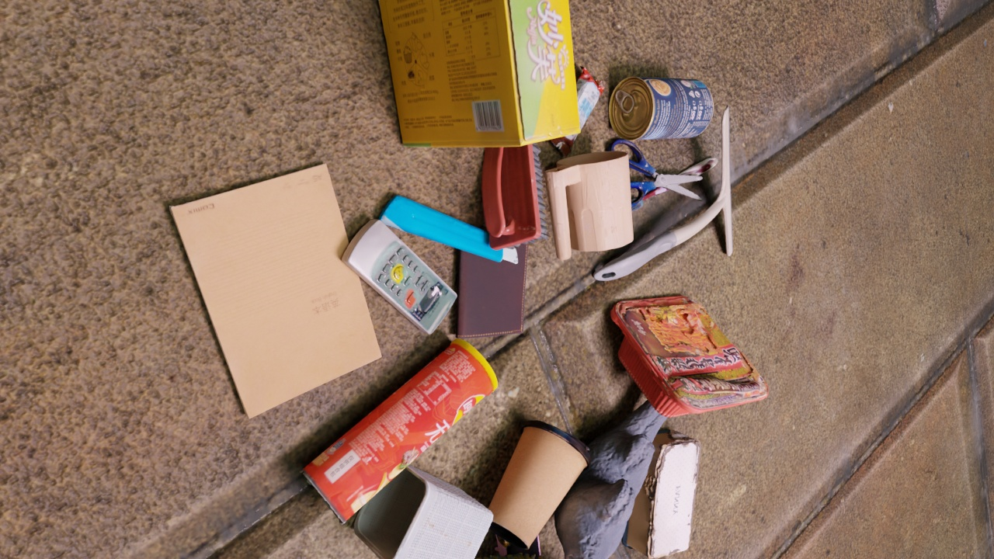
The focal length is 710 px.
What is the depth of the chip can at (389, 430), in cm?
74.5
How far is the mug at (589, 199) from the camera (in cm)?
82.9
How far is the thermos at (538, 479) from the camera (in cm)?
83.4
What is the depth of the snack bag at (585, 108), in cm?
84.3
